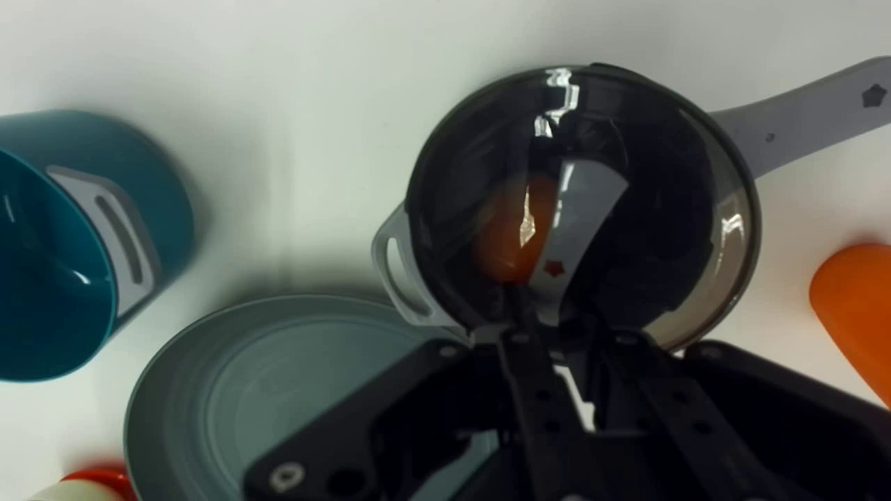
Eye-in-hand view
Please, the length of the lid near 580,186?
Around 11.0 cm.

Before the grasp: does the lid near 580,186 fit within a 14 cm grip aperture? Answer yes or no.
Yes.

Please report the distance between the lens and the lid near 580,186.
Around 15.9 cm.

